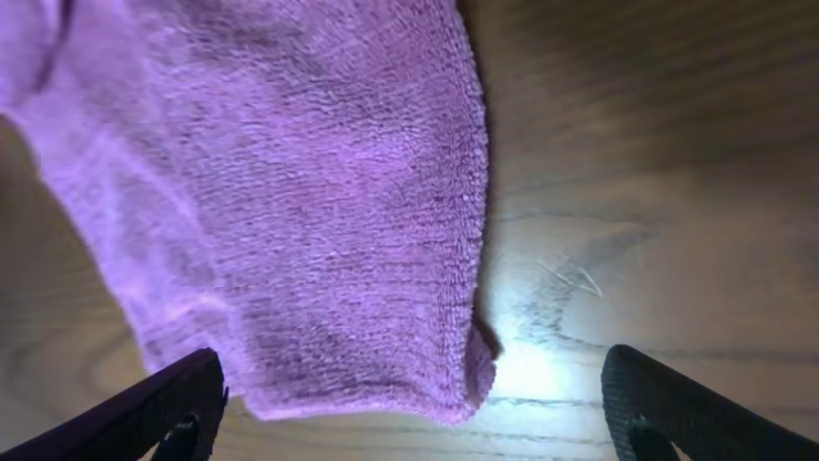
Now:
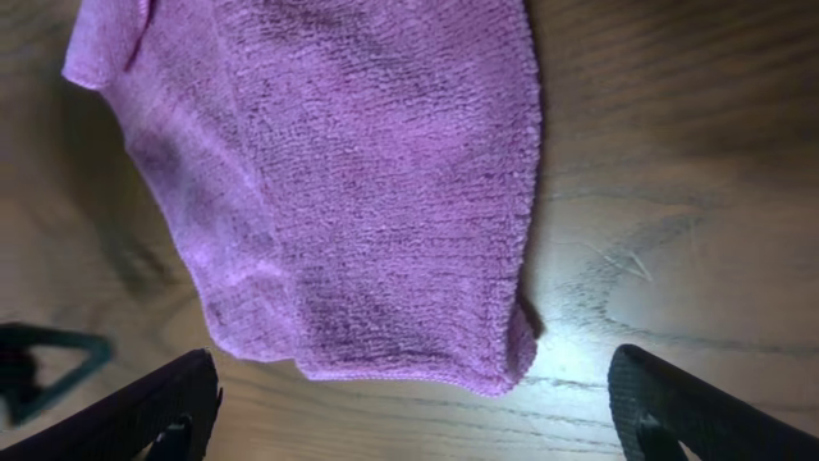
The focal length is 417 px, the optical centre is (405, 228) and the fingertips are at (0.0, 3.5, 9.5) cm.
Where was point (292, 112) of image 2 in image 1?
[229, 136]
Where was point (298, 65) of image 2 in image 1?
[233, 88]
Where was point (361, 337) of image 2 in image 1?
[314, 370]
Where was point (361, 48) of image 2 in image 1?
[300, 68]
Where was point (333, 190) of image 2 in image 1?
[278, 217]
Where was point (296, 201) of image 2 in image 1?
[238, 230]
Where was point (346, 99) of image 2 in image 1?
[286, 122]
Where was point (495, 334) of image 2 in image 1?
[454, 362]
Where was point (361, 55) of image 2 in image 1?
[300, 76]
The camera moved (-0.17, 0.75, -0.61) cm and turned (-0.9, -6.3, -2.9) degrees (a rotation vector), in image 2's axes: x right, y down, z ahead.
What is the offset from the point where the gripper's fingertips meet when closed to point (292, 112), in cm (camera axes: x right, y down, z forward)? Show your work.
Same point in image 1: (229, 136)
Lens distortion: small
With the camera's turn undone = (229, 136) rotated by (0.9, 6.3, 2.9) degrees = (285, 125)
Parallax in y = 125 - 112 = 13 px
Pixels from centre = 125 - 228 = -103 px
Depth = (focal length * move down - pixels from centre * move ahead) / parallax = (417 * 0.75 - (-103) * (-0.61)) / 13 = (312.75 - 62.83) / 13 = 249.92 / 13 = 19.2 cm
Right of the camera = (x - centre x) * depth / focal length = (292 - 405) * 19.2 / 417 = -5.2 cm
Down from the camera = (y - centre y) * depth / focal length = (112 - 228) * 19.2 / 417 = -5.3 cm
Offset = (right, down, depth) - fingertips = (-5.2, -5.3, 19.2) - (0.0, 3.5, 9.5) = (-5.2, -8.8, 9.7) cm
Between the fingers? no
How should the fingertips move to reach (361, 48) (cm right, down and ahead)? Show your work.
Same point in image 1: (300, 68)
Lens distortion: small
With the camera's turn undone = (300, 68) rotated by (0.9, 6.3, 2.9) degrees = (355, 60)
Parallax in y = 60 - 48 = 12 px
Pixels from centre = 60 - 228 = -168 px
Depth = (focal length * move down - pixels from centre * move ahead) / parallax = (417 * 0.75 - (-168) * (-0.61)) / 12 = (312.75 - 102.48) / 12 = 210.27 / 12 = 17.5 cm
Right of the camera = (x - centre x) * depth / focal length = (361 - 405) * 17.5 / 417 = -1.8 cm
Down from the camera = (y - centre y) * depth / focal length = (48 - 228) * 17.5 / 417 = -7.6 cm
Offset = (right, down, depth) - fingertips = (-1.8, -7.6, 17.5) - (0.0, 3.5, 9.5) = (-1.8, -11.1, 8.0) cm
Between the fingers? no
